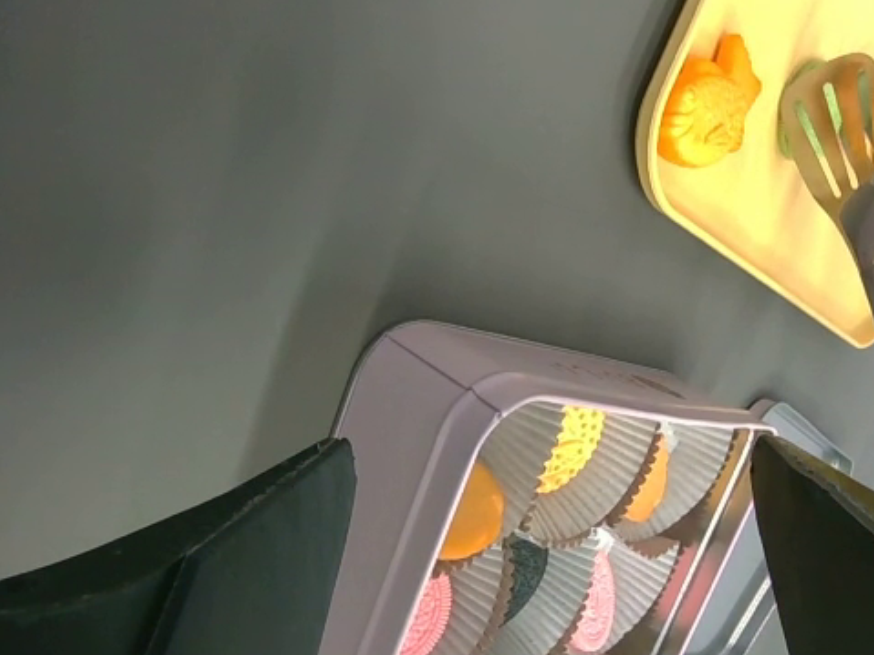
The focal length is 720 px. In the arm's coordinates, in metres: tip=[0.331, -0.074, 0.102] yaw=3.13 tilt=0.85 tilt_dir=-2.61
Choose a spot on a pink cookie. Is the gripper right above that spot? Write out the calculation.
Pink cookie: pixel (420, 648)
Going straight down, the gripper lands at: (342, 330)
Gap right in the picture ≈ -0.001 m
Gap up in the picture ≈ -0.112 m
Picture right, in the arm's axes = (cos(yaw), sin(yaw)) = (cos(3.13), sin(3.13)) = (-1.000, 0.012)
Picture up, in the arm's axes = (-sin(yaw), cos(yaw)) = (-0.012, -1.000)
Move = gap right · picture right + gap up · picture up = -0.001 · (-1.000, 0.012) + (-0.112) · (-0.012, -1.000) = (0.002, 0.112) m
Target = tip + move = (0.331, -0.074) + (0.002, 0.112) = (0.333, 0.038) m
Distance to move = √(0.002² + 0.112²) = 0.112 m
Lined up (within 0.02 m)? 0.112 ≥ 0.02, so no
